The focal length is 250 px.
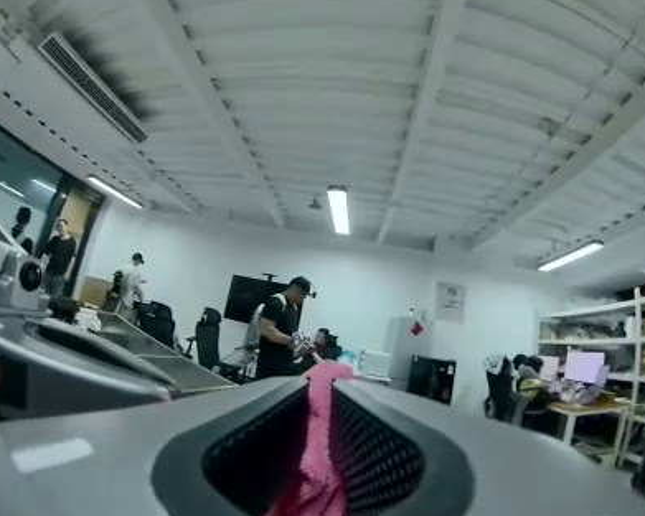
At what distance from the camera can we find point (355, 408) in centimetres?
9.2

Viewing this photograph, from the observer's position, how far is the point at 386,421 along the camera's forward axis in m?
0.075

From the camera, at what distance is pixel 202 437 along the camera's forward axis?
0.184 ft

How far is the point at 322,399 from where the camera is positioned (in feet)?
0.354
